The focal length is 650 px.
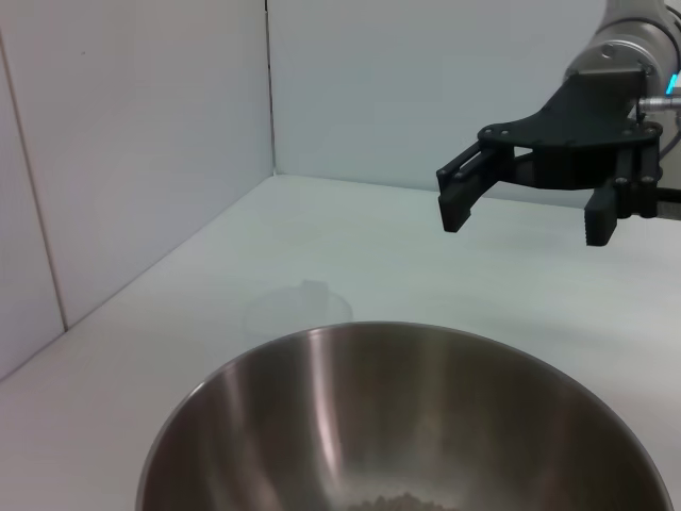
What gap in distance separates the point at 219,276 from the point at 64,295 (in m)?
0.14

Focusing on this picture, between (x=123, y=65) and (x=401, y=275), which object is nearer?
(x=123, y=65)

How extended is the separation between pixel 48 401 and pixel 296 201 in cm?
39.7

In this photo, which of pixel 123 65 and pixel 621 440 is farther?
pixel 123 65

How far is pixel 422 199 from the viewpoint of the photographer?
2.571 ft

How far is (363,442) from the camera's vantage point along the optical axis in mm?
380

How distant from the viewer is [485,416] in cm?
36.0

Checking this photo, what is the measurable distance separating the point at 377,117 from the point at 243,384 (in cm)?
51.7

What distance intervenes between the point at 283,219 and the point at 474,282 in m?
0.24

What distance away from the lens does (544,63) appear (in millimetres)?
709

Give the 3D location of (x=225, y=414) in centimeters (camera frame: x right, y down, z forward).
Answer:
(-5.6, 8.1, 33.6)

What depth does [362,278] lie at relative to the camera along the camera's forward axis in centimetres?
61.3

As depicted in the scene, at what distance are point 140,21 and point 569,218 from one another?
1.600 feet

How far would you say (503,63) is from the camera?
28.41 inches

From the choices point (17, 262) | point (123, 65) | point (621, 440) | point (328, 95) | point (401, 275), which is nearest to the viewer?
point (621, 440)

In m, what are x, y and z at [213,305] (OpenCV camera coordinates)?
(-0.106, 0.041, 0.571)

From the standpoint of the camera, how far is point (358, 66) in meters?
0.77

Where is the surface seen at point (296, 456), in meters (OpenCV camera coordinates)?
(-0.021, 0.112, 0.367)

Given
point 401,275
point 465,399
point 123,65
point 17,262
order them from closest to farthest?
point 465,399 → point 17,262 → point 123,65 → point 401,275

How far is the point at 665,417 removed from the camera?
44.0cm

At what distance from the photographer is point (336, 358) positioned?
375mm

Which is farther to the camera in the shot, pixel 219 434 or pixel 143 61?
pixel 143 61

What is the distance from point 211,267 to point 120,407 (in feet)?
0.67
